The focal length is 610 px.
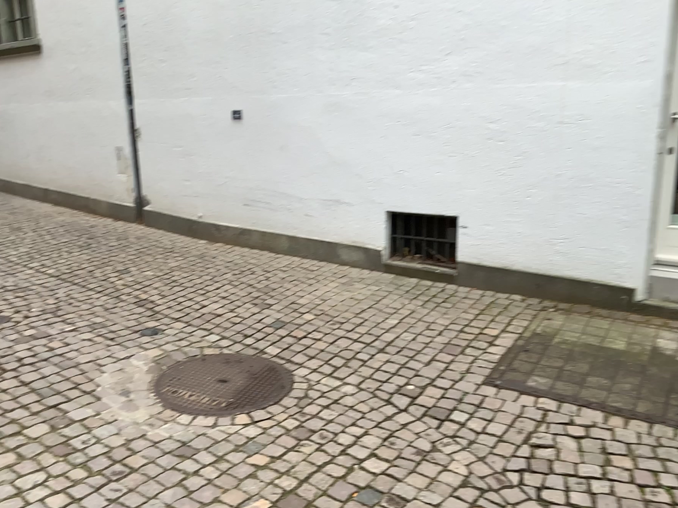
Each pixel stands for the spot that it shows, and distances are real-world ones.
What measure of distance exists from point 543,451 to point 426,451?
1.64 ft

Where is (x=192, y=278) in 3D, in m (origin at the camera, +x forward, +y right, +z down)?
(4.87, -1.18, 0.19)

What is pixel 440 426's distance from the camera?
2817 millimetres

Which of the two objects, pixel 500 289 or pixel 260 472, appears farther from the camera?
pixel 500 289

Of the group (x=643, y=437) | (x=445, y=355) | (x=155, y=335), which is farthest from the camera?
(x=155, y=335)

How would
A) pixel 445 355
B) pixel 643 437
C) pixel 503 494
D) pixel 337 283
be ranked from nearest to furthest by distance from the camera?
pixel 503 494
pixel 643 437
pixel 445 355
pixel 337 283

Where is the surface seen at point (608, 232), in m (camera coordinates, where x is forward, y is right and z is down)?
(3.93, 1.75, -0.14)

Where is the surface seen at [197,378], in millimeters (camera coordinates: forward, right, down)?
(3281, -764, 672)

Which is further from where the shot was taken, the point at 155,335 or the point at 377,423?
the point at 155,335

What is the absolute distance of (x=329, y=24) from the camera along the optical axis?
4772mm

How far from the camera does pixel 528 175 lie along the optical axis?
414 centimetres

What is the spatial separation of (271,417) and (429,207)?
2.28 meters

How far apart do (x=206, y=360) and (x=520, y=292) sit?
7.34ft

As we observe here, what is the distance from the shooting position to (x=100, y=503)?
2.20 m

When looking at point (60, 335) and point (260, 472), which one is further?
point (60, 335)

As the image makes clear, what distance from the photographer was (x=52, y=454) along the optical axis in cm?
248

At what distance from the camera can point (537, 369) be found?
10.8ft

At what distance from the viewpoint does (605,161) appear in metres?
3.86

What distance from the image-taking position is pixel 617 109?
3.77m

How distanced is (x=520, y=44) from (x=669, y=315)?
200 cm

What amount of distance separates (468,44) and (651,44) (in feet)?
3.75

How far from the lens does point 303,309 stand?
4254mm

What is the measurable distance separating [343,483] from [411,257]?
2.78m
